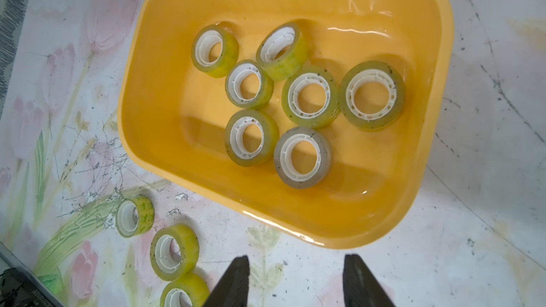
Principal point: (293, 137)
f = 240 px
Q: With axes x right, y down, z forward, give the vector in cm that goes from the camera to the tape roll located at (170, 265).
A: (-12.7, 12.7, 24.7)
